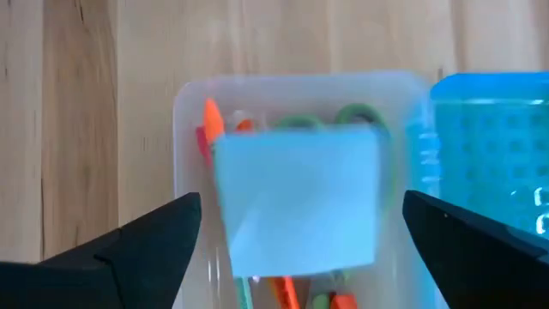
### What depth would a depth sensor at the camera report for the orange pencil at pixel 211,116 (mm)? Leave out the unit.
155

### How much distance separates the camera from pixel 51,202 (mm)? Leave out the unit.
164

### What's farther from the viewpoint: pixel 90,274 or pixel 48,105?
pixel 48,105

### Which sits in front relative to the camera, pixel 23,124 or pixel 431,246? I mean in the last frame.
pixel 431,246

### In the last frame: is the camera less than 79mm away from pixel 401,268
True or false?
False

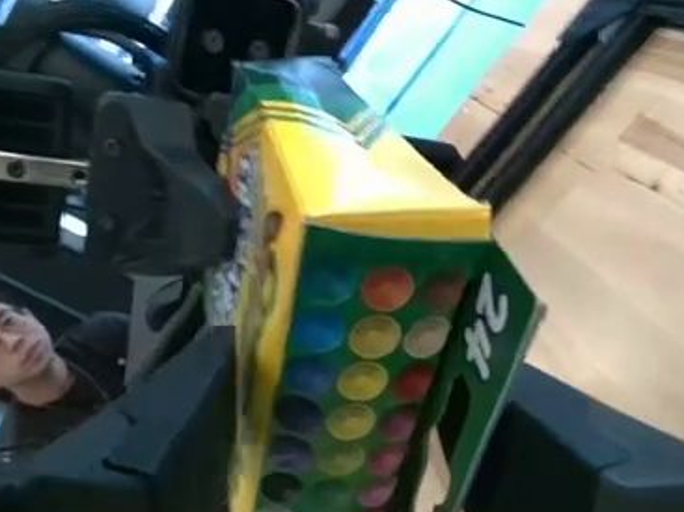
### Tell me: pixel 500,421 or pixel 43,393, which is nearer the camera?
pixel 500,421

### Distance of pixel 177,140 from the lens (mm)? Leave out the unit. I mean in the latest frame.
190

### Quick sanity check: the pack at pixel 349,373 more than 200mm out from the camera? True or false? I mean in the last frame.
False

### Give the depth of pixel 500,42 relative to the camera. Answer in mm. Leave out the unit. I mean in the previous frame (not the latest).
190

